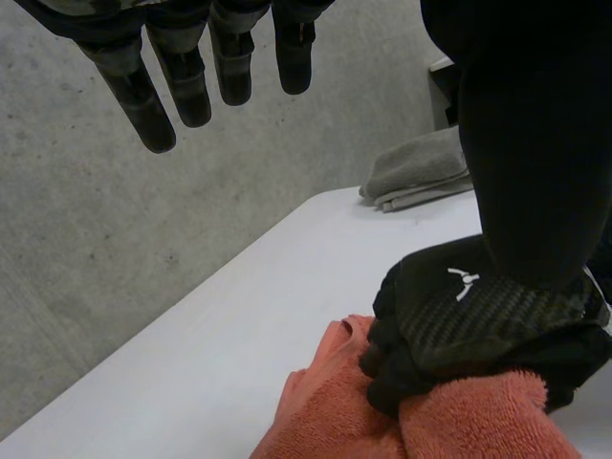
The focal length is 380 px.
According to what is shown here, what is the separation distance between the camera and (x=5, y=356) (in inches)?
20.09

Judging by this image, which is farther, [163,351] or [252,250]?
[252,250]

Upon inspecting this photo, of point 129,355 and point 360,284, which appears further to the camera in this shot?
point 129,355

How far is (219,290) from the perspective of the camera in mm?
668

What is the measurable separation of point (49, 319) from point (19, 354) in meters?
0.06

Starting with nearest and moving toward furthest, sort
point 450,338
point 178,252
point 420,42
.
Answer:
point 450,338, point 178,252, point 420,42

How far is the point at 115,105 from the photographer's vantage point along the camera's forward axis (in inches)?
25.13

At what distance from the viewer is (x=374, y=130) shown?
1261 mm

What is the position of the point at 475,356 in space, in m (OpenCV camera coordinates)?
(0.081, 0.059, 0.178)

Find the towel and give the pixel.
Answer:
(335, 412)

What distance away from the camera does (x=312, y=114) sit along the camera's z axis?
1022 mm

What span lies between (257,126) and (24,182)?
1.576 ft

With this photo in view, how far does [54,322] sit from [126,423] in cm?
23.3

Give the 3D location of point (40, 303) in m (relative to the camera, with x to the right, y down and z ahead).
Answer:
(-0.389, 0.104, 0.543)

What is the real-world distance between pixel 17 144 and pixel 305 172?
2.019 feet

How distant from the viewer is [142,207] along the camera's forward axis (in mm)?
665

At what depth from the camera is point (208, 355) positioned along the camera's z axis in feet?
1.58

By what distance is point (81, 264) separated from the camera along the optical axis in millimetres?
586
